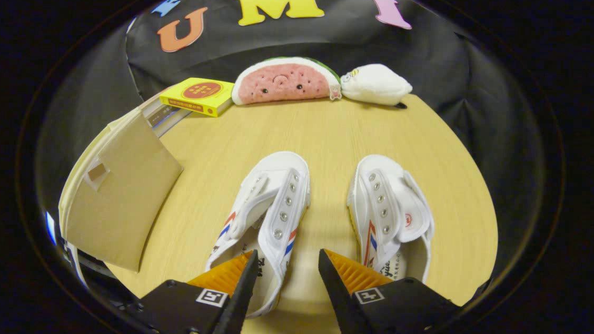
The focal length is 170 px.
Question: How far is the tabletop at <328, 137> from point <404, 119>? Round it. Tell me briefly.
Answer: Around 10 inches.

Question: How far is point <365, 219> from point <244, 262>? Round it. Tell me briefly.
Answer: Around 5 inches.

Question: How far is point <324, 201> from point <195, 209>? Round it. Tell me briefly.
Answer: Around 8 inches.

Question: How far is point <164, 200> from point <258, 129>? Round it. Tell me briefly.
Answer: Around 10 inches.

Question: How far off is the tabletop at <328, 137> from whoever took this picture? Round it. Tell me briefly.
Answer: Around 13 inches.

